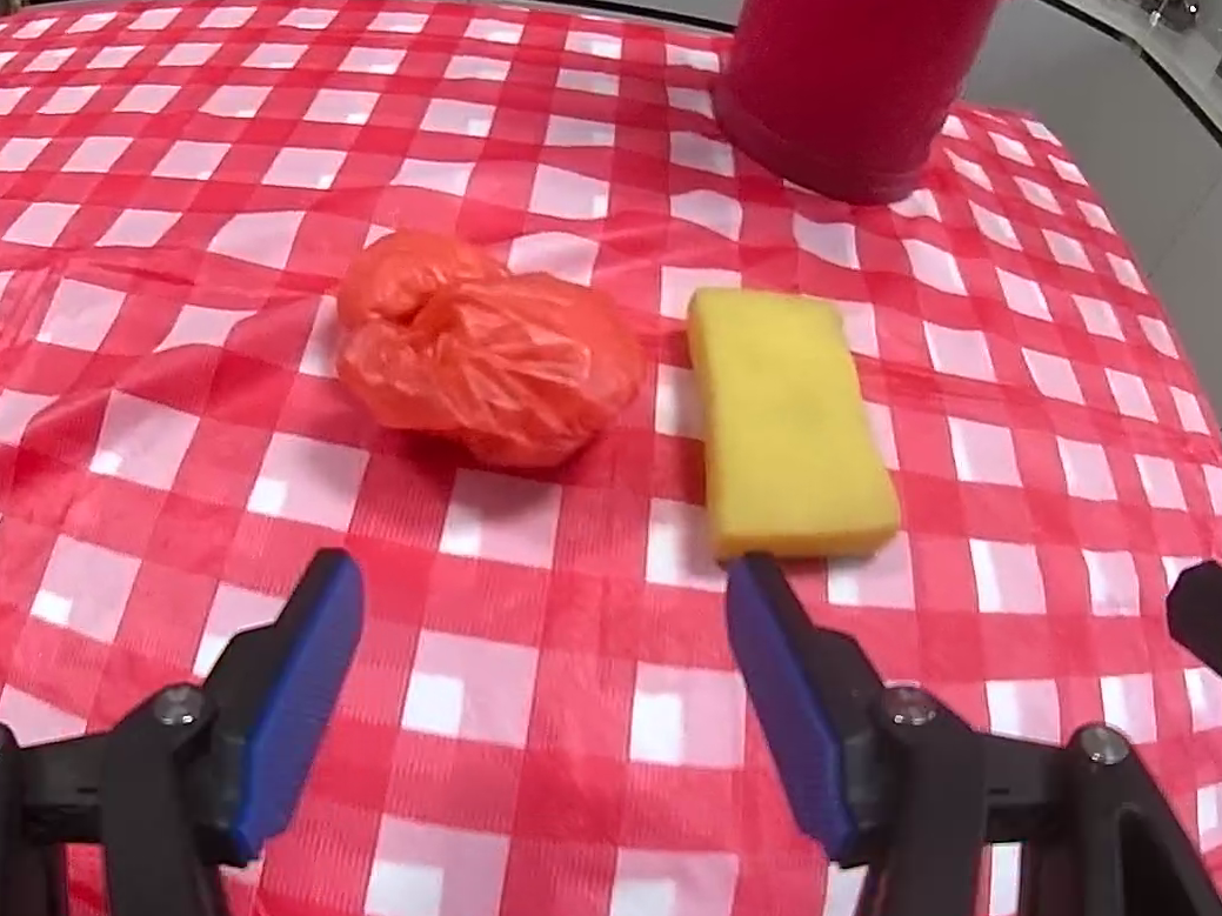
<question>Turning the photo upside down by flipping it top to bottom, on which side would the sponge appear, left or right?</question>
<answer>right</answer>
<question>If only the right half of the picture were blacked out, would the sponge be mostly blacked out too?</question>
<answer>yes</answer>
